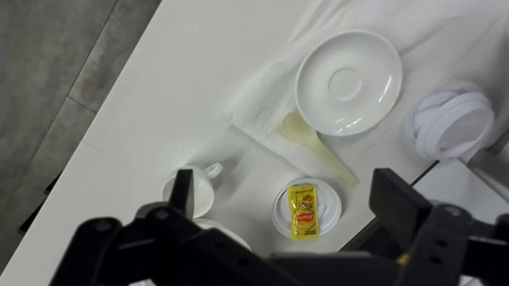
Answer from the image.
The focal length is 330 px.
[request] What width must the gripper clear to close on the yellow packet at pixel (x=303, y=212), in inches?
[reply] The yellow packet at pixel (x=303, y=212): about 1.4 inches.
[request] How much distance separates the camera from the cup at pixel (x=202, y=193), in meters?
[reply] 0.414 meters.
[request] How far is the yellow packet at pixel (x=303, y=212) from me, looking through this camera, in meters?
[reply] Estimated at 0.439 meters.
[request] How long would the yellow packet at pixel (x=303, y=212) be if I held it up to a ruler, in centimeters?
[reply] It measures roughly 7.5 centimeters.
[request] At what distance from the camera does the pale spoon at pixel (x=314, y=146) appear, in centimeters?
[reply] It's 40.7 centimeters away.
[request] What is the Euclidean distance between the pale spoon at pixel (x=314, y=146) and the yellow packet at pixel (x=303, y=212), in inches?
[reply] Close to 3.7 inches.
